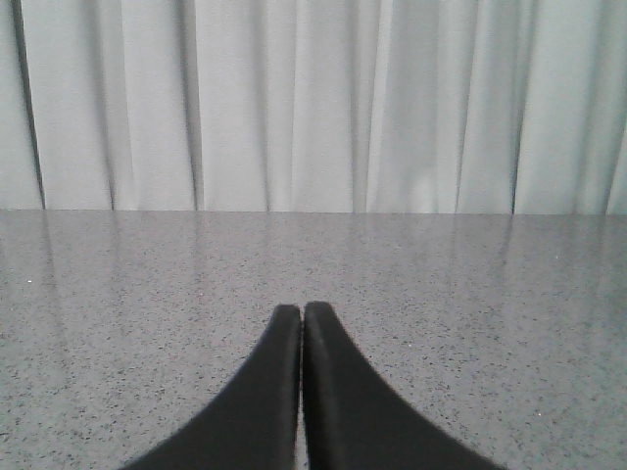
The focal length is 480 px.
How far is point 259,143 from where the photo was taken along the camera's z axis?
30.17 inches

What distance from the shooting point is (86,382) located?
34.7 centimetres

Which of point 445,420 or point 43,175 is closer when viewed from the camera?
point 445,420

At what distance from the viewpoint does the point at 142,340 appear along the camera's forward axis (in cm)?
40.2

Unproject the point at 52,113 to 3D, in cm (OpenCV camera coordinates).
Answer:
(-37.6, -15.0, 74.5)

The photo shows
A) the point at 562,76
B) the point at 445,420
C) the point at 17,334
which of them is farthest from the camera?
the point at 562,76

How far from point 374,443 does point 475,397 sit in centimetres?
30.5

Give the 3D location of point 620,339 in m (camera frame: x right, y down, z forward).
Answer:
(0.267, 0.107, 0.407)

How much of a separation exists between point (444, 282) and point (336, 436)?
479mm

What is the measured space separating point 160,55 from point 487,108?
1.628ft

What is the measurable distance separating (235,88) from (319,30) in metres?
0.150

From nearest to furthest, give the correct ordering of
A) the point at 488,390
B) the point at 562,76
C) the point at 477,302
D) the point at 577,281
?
the point at 488,390 < the point at 477,302 < the point at 577,281 < the point at 562,76

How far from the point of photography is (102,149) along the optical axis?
30.30 inches

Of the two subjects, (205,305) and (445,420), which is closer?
(445,420)

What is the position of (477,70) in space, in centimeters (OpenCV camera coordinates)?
(26.3, -21.0, 72.3)

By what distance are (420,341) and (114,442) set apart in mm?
239

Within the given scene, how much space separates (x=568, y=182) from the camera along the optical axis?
2.540 ft

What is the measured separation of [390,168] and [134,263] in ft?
1.351

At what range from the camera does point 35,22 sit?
710 millimetres

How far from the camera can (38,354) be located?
0.382 metres

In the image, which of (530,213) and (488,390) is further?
(530,213)

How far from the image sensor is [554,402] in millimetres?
326

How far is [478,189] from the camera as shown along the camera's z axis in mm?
779
